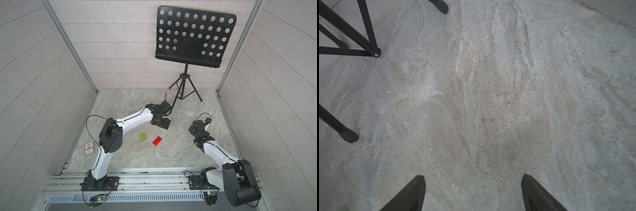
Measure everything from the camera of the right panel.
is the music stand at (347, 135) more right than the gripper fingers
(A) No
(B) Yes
A
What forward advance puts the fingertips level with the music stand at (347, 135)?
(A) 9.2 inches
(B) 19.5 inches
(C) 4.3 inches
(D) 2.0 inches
C
